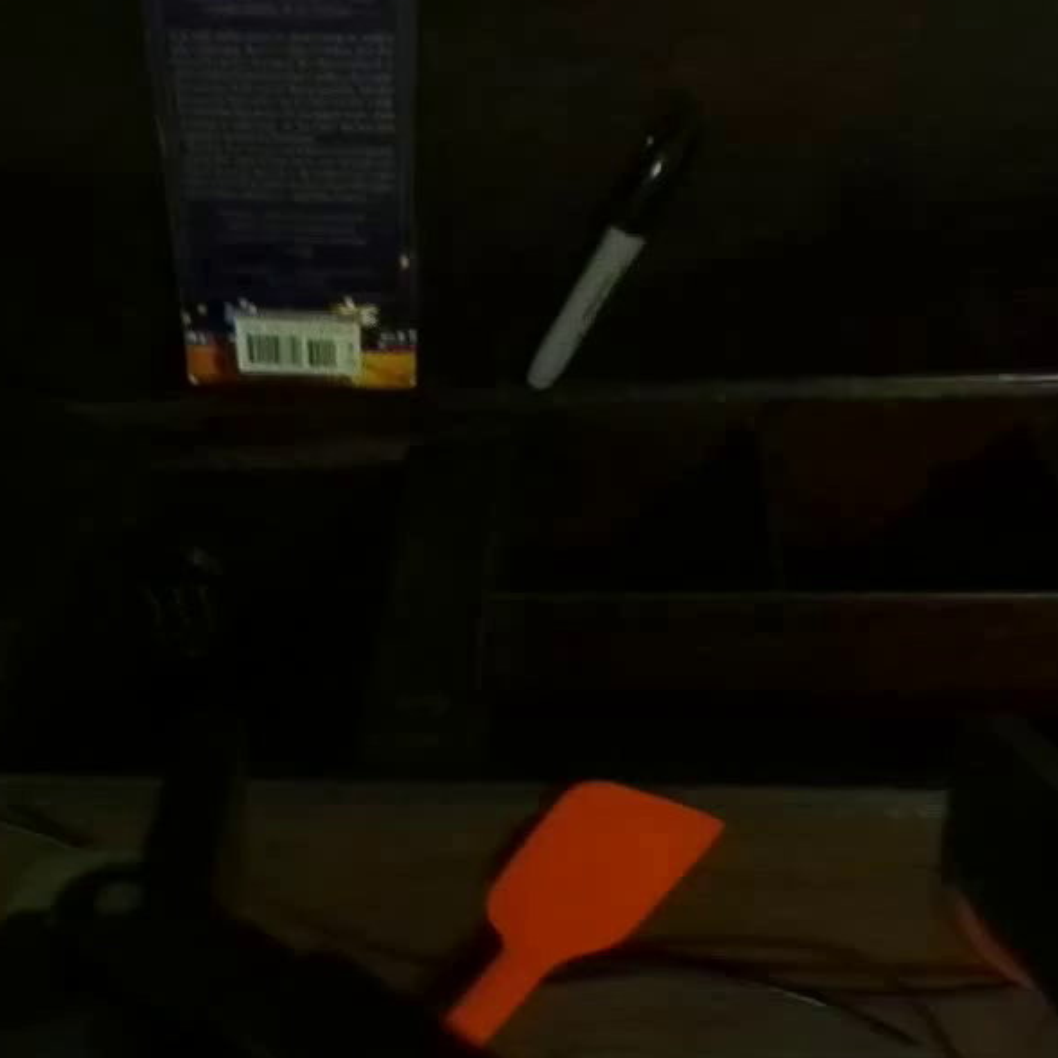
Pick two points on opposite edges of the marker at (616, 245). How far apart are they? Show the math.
Physical size: about 13.5 cm
Endpoints: (543, 388), (687, 111)
Apparent size = sqrt((687 - 543)^2 + (388 - 111)^2) = 312 px
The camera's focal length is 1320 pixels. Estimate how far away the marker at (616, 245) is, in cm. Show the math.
Distance from the camera = focal length * physical size / apparent size = 1320 * 13.5 / 312 = 57.1 cm
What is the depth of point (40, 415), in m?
0.642
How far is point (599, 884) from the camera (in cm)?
45.9
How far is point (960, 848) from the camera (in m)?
0.160
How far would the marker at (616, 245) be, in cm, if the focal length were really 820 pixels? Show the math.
Distance from the camera = focal length * physical size / apparent size = 820 * 13.5 / 312 = 35.5 cm
